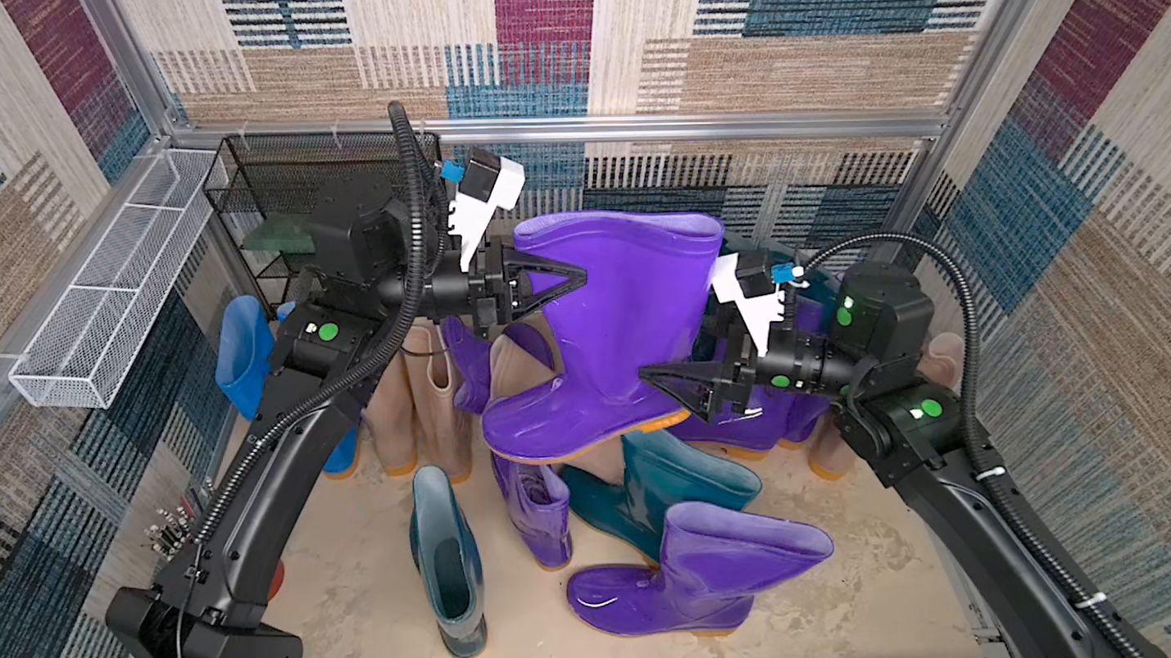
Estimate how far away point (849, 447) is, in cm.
52.0
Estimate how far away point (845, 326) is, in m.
0.512
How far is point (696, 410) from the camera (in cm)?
57.3
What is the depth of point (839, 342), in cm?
52.7
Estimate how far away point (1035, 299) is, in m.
0.826
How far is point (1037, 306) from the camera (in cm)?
82.5
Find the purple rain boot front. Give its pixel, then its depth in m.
(734, 546), 0.642 m
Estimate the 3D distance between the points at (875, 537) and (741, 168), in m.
0.623
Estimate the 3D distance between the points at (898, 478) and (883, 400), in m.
0.064
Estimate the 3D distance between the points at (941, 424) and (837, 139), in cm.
68.6
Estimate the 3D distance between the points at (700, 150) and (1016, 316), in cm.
51.4
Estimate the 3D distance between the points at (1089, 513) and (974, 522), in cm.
47.0
